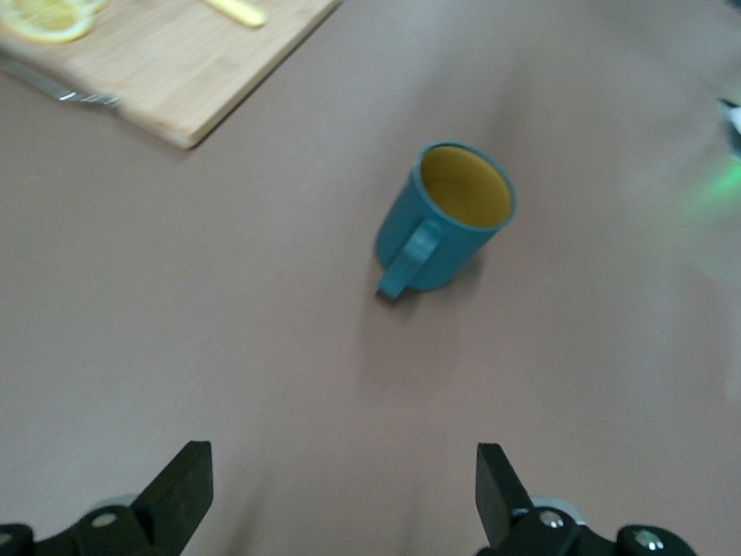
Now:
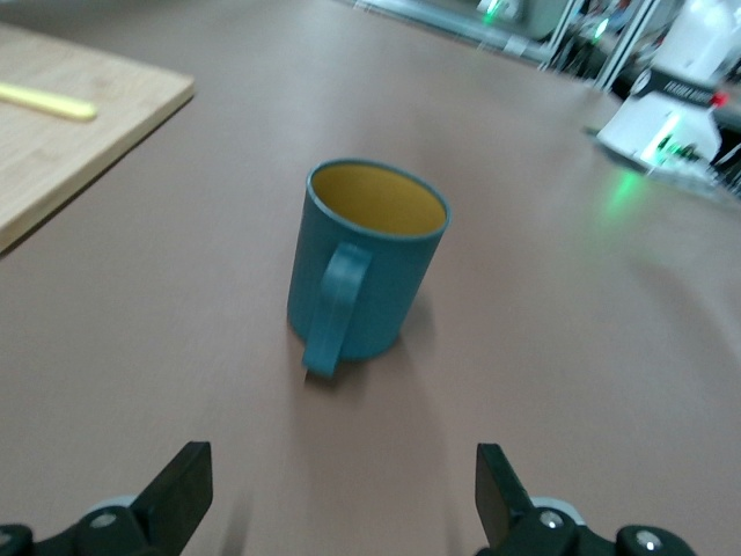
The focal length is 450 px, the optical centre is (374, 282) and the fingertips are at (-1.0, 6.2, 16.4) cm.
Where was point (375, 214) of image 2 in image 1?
[458, 199]
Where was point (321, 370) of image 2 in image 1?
[388, 293]
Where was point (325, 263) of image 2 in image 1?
[412, 229]
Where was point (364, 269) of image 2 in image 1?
[438, 242]
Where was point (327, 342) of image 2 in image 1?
[398, 278]
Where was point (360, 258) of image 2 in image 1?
[437, 233]
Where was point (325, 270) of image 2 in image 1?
[411, 236]
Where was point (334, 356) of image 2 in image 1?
[400, 288]
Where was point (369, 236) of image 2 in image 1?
[447, 222]
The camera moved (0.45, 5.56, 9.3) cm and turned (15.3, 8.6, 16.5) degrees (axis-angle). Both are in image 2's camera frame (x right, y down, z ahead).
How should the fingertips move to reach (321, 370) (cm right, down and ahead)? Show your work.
Same point in image 1: (388, 293)
Lens distortion: small
Corrected for the turn = (388, 293) rotated by (-15.3, -8.6, -16.5) degrees = (340, 421)
Shift in y = 421 - 370 = 51 px
Pixels from centre = 421 - 282 = 139 px
Depth = (focal length · move down - pixels from centre · move ahead) / shift = (450 · 5.56 - 139 · 9.3) / 51 = (2502 - 1292.7) / 51 = 1209.3 / 51 = 23.7 cm
Right of the camera = (x - centre x) · depth / focal length = (321 - 374) · 23.7 / 450 = -2.8 cm
Down from the camera = (y - centre y) · depth / focal length = (370 - 282) · 23.7 / 450 = 4.6 cm
From the fingertips = (right, down, depth) - fingertips = (-2.8, 4.6, 23.7) - (-1.0, 6.2, 16.4) = (-1.8, -1.6, 7.3) cm
Would closing now pinch that exact spot? no
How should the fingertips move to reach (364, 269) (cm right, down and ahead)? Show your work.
Same point in image 1: (438, 242)
Lens distortion: small
Corrected for the turn = (438, 242) rotated by (-15.3, -8.6, -16.5) degrees = (374, 355)
Shift in y = 355 - 269 = 86 px
Pixels from centre = 355 - 282 = 73 px
Depth = (focal length · move down - pixels from centre · move ahead) / shift = (450 · 5.56 - 73 · 9.3) / 86 = (2502 - 678.9) / 86 = 1823.1 / 86 = 21.2 cm
Right of the camera = (x - centre x) · depth / focal length = (364 - 374) · 21.2 / 450 = -0.5 cm
Down from the camera = (y - centre y) · depth / focal length = (269 - 282) · 21.2 / 450 = -0.6 cm
From the fingertips = (right, down, depth) - fingertips = (-0.5, -0.6, 21.2) - (-1.0, 6.2, 16.4) = (0.5, -6.8, 4.8) cm
Would closing now pinch that exact spot? no
